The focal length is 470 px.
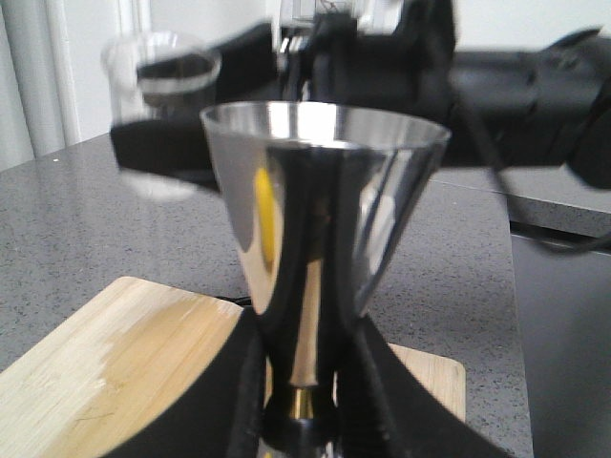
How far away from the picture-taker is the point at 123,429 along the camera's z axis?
26.2 centimetres

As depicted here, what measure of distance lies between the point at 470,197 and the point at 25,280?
1.726ft

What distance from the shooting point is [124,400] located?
280 mm

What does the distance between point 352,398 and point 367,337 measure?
0.047 ft

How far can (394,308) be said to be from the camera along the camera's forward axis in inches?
15.96

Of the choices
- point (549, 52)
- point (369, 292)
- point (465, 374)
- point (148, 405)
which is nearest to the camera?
point (369, 292)

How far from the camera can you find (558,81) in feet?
0.68

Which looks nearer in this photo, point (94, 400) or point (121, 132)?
point (121, 132)

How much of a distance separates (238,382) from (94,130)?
0.76m

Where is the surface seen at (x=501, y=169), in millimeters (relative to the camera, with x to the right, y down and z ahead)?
(91, -19, 220)

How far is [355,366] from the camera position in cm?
8.6

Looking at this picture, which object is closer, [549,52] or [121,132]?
[121,132]

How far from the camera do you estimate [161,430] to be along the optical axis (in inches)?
2.48

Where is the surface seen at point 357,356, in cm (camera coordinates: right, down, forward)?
(1.0, 2.8, 8.9)

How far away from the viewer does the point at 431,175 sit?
0.278 feet

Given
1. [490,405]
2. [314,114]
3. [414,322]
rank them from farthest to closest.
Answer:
1. [414,322]
2. [490,405]
3. [314,114]

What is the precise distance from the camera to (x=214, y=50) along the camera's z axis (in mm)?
227

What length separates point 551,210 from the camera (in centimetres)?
64.7

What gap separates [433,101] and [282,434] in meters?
0.17

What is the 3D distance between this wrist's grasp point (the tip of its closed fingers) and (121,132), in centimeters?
12.6

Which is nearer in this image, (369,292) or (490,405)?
(369,292)

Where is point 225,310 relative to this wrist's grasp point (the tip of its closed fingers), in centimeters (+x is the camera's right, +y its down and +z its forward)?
(-6.1, 4.4, 24.3)

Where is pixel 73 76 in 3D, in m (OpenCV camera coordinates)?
(-0.338, -0.194, 0.691)

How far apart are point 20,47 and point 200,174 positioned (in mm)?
558

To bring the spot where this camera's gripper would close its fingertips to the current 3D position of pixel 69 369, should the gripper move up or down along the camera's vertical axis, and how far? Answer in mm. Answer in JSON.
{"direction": "down", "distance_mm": 67}

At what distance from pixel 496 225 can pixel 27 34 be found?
25.29 inches

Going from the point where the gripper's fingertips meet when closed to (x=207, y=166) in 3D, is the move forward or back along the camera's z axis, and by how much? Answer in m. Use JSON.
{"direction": "forward", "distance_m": 0.086}
